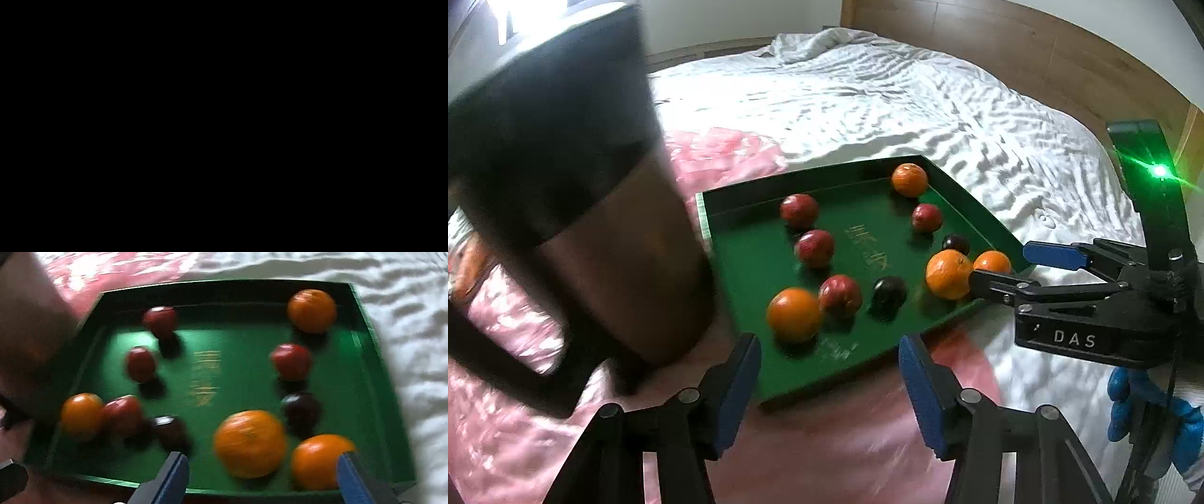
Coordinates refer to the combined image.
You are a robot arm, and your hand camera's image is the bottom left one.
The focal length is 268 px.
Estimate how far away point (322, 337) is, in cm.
26.3
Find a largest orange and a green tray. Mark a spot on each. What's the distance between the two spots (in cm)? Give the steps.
Largest orange: pixel (250, 444), depth ≈ 15.9 cm
Green tray: pixel (375, 372), depth ≈ 22.1 cm
Offset in the image plane ≈ 11.6 cm
Depth offset = 22.1 - 15.9 = 6.2 cm
Distance = √(offset in the image plane² + depth offset²) = √(11.6² + 6.2²) = 13.2 cm
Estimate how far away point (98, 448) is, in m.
0.19
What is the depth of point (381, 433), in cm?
19.7
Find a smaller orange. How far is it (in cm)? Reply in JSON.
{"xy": [320, 459], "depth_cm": 15.7}
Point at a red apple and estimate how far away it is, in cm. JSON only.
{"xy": [123, 413], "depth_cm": 18.1}
